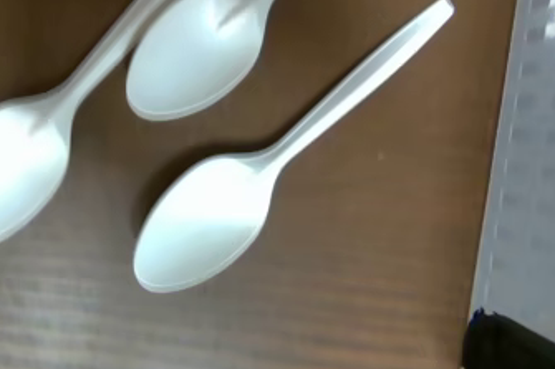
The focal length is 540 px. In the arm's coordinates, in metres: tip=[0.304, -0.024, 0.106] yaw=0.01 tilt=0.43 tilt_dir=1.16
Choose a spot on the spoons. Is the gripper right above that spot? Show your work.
Spoons: at (202, 219)
Where the gripper would land: (153, 226)
Error right in the image: about 0.019 m
Error up in the image: about 0.002 m
Image right, in the arm's axes = (cos(yaw), sin(yaw)) = (cos(0.01), sin(0.01)) = (1.000, 0.010)
Image up, in the arm's axes = (-sin(yaw), cos(yaw)) = (-0.010, 1.000)
Move = error right * image right + error up * image up = 0.019 * (1.000, 0.010) + 0.002 * (-0.010, 1.000) = (0.019, 0.002) m
Target = tip + move = (0.304, -0.024) + (0.019, 0.002) = (0.323, -0.022) m
Length of the move = sqrt(0.019^2 + 0.002^2) = 0.019 m
Lined up (within 0.02 m)? 0.019 < 0.02, so yes
